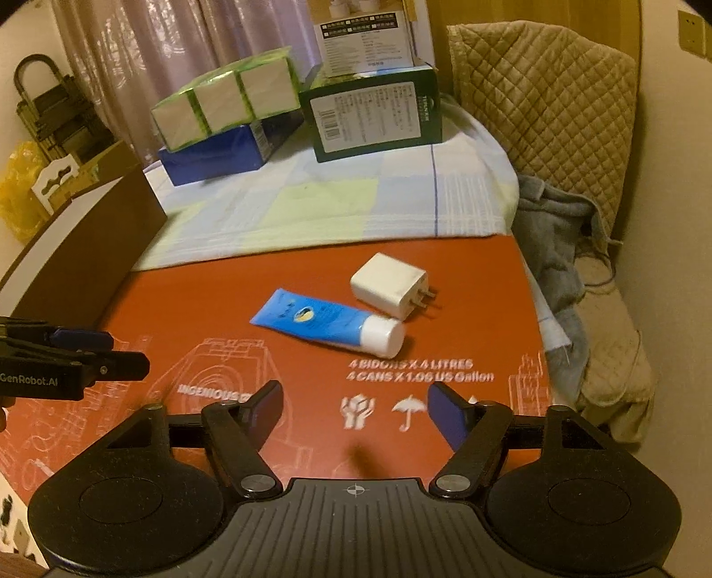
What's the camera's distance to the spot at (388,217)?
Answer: 14.1 inches
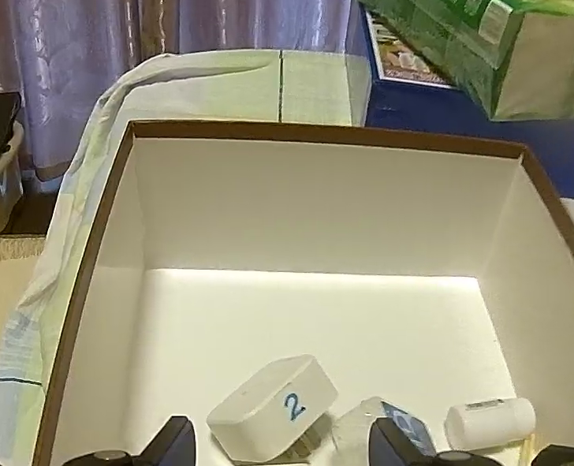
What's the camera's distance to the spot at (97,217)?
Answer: 10.4 inches
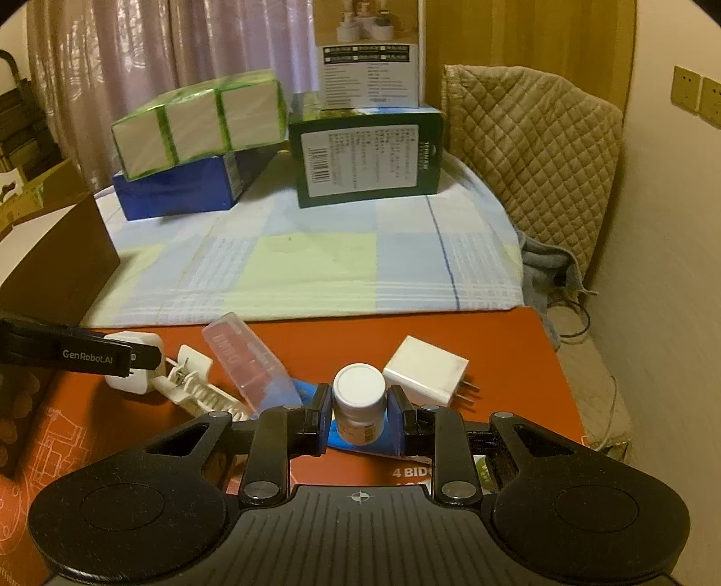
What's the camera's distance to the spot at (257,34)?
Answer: 38.5 inches
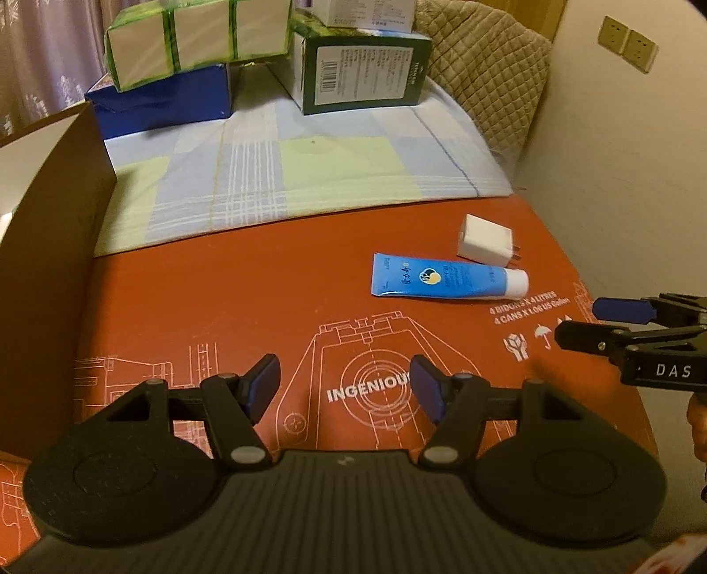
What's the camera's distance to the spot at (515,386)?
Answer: 9.1 inches
